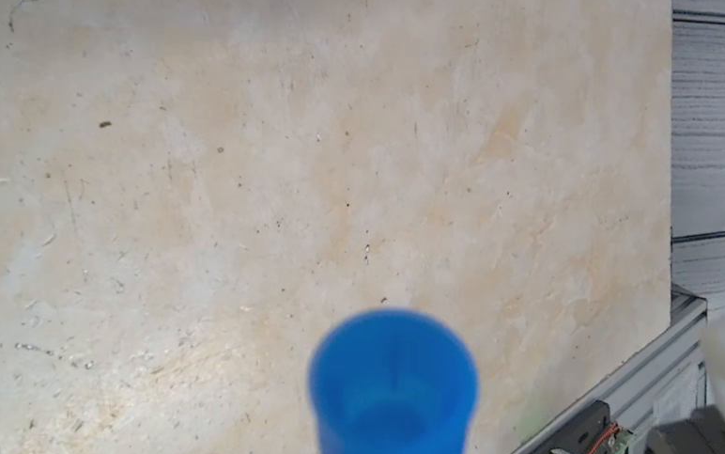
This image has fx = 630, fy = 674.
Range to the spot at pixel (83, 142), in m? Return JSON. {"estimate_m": 0.279}
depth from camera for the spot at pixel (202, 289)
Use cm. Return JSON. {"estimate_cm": 32.9}
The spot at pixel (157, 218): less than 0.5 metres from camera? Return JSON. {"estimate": true}
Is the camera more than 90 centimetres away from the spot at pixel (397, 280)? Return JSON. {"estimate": false}
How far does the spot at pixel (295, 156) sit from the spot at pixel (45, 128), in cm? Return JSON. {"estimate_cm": 12.9}
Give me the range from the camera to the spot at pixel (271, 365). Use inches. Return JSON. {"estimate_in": 14.4}
